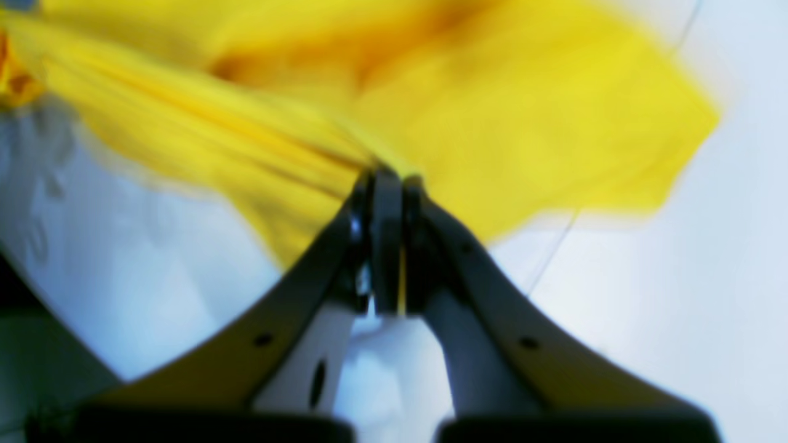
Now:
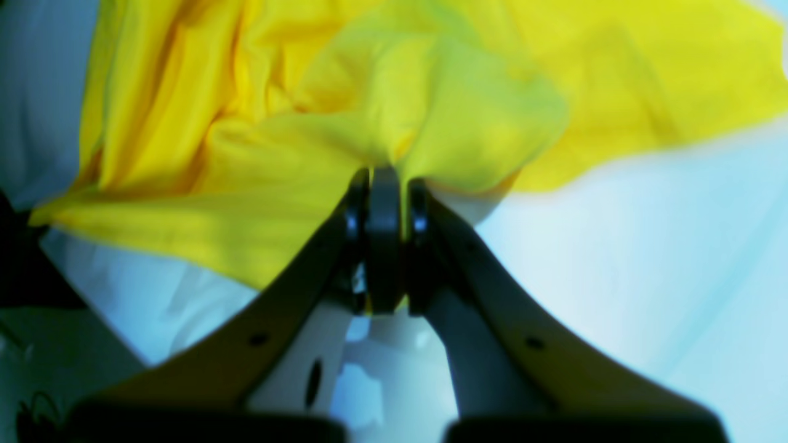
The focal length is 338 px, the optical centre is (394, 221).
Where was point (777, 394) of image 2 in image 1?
[651, 266]
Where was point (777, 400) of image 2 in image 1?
[652, 272]
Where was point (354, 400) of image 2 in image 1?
hidden
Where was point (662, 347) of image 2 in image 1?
[542, 234]
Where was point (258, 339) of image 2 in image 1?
on the gripper
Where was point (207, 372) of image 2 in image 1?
on the gripper
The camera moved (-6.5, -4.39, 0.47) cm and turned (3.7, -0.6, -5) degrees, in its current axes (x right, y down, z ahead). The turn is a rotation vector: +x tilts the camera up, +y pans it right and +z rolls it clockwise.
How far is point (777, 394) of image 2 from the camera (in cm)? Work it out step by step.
Match in image 1: (651, 266)
Lens distortion: too large to triangulate
Depth by eye ≈ 17.4 cm
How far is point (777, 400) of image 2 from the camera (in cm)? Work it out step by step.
Match in image 1: (652, 272)
Lens distortion: too large to triangulate
Depth by eye ≈ 17.4 cm
